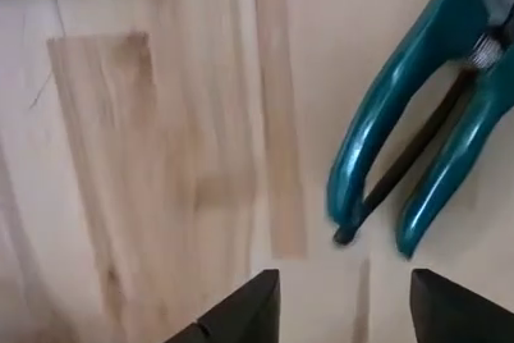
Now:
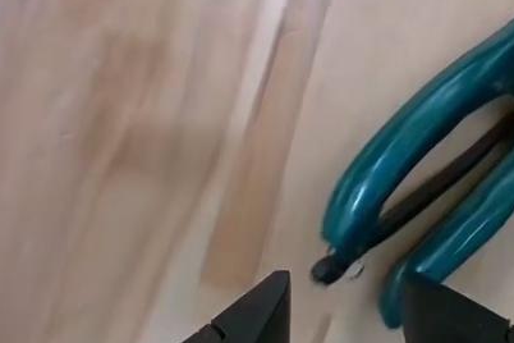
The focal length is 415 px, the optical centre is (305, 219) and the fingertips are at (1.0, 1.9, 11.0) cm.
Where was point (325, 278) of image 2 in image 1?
[343, 241]
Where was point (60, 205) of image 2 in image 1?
[179, 239]
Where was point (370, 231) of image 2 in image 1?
[362, 202]
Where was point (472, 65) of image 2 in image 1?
[407, 53]
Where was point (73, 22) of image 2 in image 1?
[141, 132]
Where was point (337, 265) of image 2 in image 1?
[347, 232]
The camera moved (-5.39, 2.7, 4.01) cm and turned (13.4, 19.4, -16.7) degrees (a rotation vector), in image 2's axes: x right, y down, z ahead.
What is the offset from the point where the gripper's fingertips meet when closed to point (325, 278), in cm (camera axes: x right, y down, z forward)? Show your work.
In image 1: (343, 241)
Lens distortion: small
Without the rotation = (343, 241) rotated by (-13.4, -19.4, 16.7) degrees = (176, 333)
Shift in x = 176 − 325 = -149 px
Pixels from centre = 176 − 305 = -129 px
Depth = (focal length × move right − pixels from centre × move ahead) ÷ shift = (415 × (-5.39) − (-129) × 4.01) ÷ (-149) = (-2236.85 − (-517.29)) ÷ (-149) = -1719.56 ÷ (-149) = 11.5 cm
Right of the camera = (x − centre x) × depth ÷ focal length = (325 − 305) × 11.5 ÷ 415 = 0.6 cm
Down from the camera = (y − centre y) × depth ÷ focal length = (278 − 219) × 11.5 ÷ 415 = 1.6 cm
Offset = (right, down, depth) − fingertips = (0.6, 1.6, 11.5) − (1.0, 1.9, 11.0) = (-0.4, -0.3, 0.5) cm
Between the fingers? maybe
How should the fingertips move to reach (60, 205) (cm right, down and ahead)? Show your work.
In image 1: (179, 239)
Lens distortion: small
Without the rotation = (179, 239) rotated by (-13.4, -19.4, 16.7) degrees = (-22, 282)
Shift in x = -22 − 60 = -82 px
Pixels from centre = -22 − 305 = -327 px
Depth = (focal length × move right − pixels from centre × move ahead) ÷ shift = (415 × (-5.39) − (-327) × 4.01) ÷ (-82) = (-2236.85 − (-1311.27)) ÷ (-82) = -925.58 ÷ (-82) = 11.3 cm
Right of the camera = (x − centre x) × depth ÷ focal length = (60 − 305) × 11.3 ÷ 415 = -6.7 cm
Down from the camera = (y − centre y) × depth ÷ focal length = (205 − 219) × 11.3 ÷ 415 = -0.4 cm
Offset = (right, down, depth) − fingertips = (-6.7, -0.4, 11.3) − (1.0, 1.9, 11.0) = (-7.7, -2.3, 0.3) cm
Between the fingers? no
